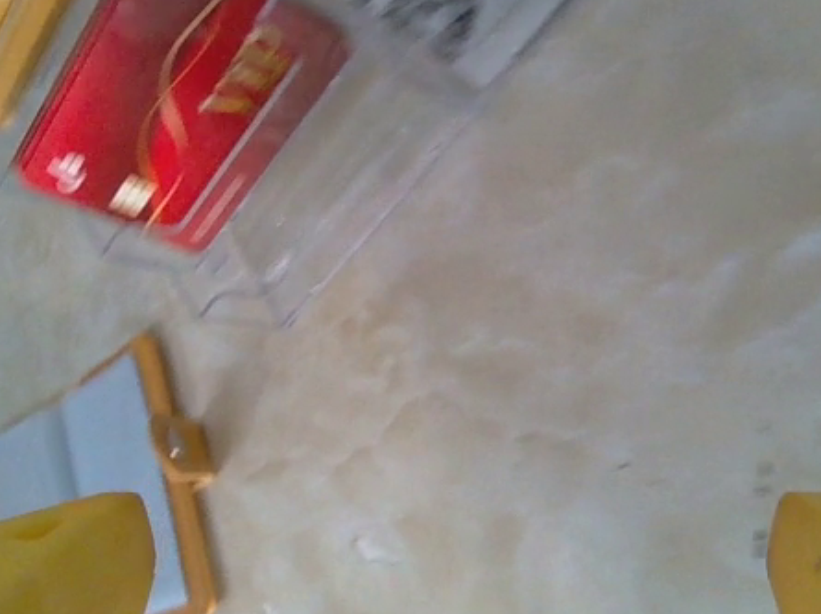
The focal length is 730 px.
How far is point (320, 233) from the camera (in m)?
0.23
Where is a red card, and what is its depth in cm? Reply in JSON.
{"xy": [196, 69], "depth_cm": 18.8}
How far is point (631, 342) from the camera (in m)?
0.17
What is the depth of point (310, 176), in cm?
23.5
